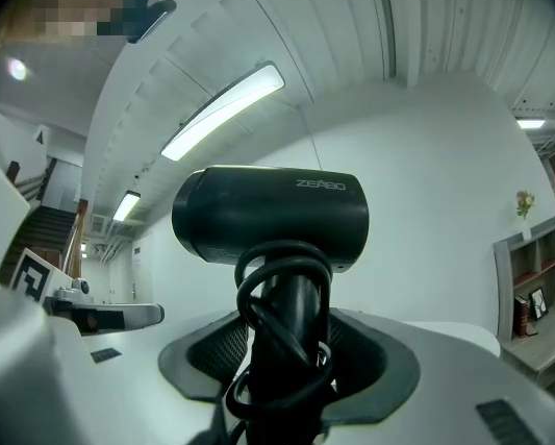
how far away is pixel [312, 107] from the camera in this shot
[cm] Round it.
approximately 126 cm
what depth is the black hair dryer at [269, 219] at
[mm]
approximately 103 mm
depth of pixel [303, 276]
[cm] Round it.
approximately 9 cm
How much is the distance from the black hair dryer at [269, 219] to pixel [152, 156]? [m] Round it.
approximately 2.32 m
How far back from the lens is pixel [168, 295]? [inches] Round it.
approximately 77 in
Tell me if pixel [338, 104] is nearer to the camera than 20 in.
nope
